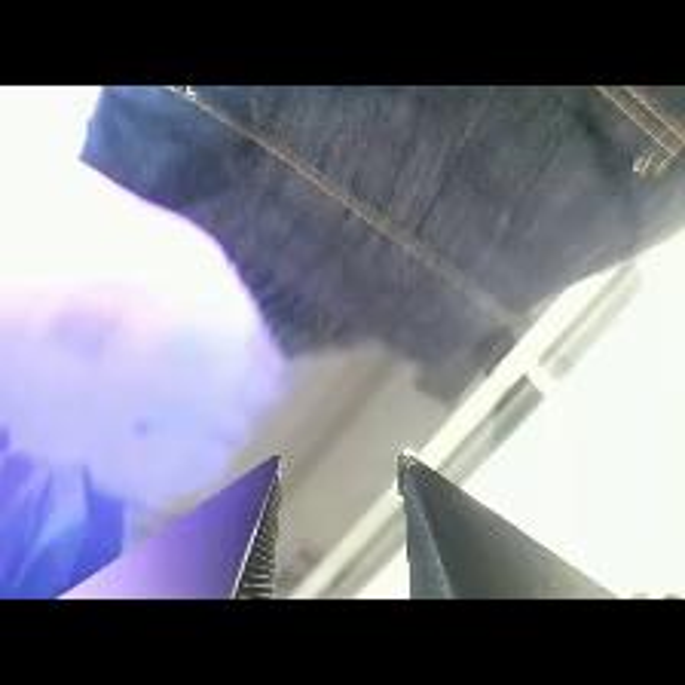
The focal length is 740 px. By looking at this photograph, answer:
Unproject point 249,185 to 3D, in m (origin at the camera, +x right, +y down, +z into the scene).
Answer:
(-0.029, -0.069, 0.301)

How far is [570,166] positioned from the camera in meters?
0.298

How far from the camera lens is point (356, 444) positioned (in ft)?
1.238

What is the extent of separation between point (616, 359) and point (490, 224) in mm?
95

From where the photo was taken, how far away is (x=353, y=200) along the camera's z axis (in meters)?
0.306

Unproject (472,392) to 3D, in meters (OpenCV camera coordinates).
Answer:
(0.075, 0.019, 0.359)

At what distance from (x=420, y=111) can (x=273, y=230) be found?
0.252ft

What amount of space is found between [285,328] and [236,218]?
0.058 meters

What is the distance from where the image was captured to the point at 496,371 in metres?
0.352

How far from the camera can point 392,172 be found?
0.983 feet

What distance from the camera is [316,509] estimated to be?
1.314 feet

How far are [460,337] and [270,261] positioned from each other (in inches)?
3.76

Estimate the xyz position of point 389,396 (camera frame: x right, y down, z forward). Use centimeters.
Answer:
(3.5, 2.1, 36.1)

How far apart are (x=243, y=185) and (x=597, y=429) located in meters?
0.213

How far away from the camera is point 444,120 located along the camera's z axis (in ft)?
0.946

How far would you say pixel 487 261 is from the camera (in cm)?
32.1

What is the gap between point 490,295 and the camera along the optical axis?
0.330 meters

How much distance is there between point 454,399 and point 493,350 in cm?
3.3
